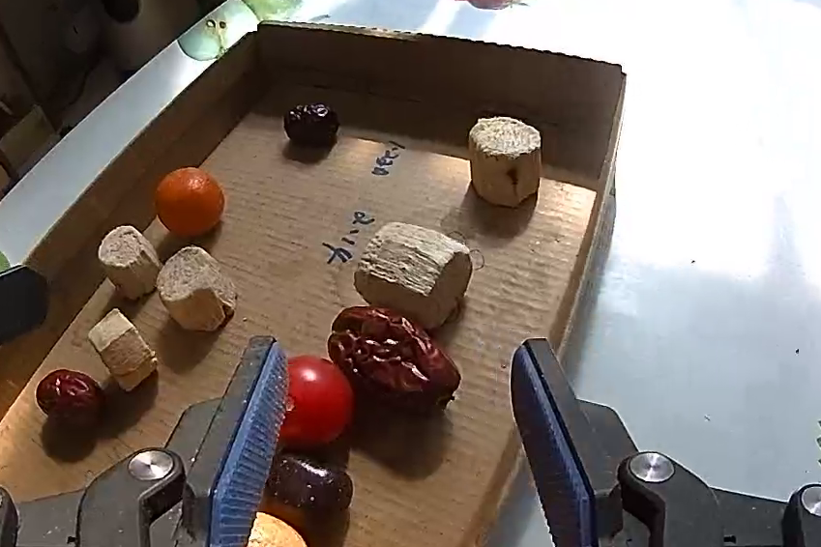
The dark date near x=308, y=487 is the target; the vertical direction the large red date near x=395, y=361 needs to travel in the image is down.
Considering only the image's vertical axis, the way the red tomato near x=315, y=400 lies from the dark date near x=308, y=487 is up.
